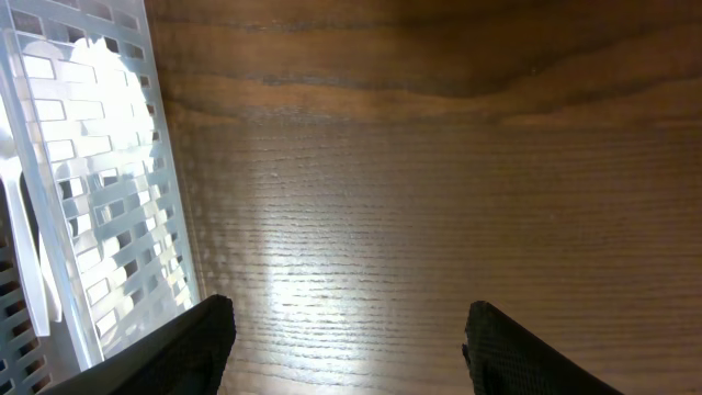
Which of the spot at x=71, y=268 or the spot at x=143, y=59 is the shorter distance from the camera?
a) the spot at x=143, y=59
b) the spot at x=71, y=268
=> b
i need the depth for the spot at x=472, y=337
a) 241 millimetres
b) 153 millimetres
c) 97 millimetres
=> c
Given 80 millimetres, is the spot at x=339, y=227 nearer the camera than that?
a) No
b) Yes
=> a
